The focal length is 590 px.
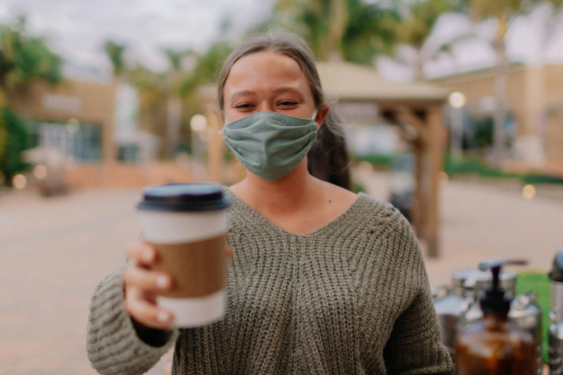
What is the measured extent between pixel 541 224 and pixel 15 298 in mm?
11300

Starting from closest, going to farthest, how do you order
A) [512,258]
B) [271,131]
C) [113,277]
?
[113,277] → [271,131] → [512,258]

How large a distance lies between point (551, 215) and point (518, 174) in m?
9.19

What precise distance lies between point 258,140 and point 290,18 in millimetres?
18362

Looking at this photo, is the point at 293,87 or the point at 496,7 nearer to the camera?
the point at 293,87

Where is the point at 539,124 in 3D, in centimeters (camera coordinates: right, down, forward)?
(1501, -366, 3485)

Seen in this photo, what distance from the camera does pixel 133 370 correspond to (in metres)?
1.10

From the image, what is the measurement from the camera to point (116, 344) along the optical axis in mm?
1054

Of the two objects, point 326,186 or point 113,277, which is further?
point 326,186

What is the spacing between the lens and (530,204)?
18.6 meters

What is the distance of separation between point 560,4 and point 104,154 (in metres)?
27.1

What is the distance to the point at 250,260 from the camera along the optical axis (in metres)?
1.47

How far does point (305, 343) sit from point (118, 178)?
32.7 metres

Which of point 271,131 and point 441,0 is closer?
point 271,131

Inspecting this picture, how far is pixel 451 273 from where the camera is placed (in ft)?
9.71

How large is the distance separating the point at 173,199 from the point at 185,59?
52.6 meters

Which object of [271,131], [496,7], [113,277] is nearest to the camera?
[113,277]

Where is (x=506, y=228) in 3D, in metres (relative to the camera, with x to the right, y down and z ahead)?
(4.88, 0.90, 12.97)

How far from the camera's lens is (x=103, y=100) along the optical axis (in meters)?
36.5

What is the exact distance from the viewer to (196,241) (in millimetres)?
810

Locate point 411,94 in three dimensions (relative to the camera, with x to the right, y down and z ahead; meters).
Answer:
(2.01, -1.44, 9.20)

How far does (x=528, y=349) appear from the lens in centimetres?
77

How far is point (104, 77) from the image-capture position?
1452 inches
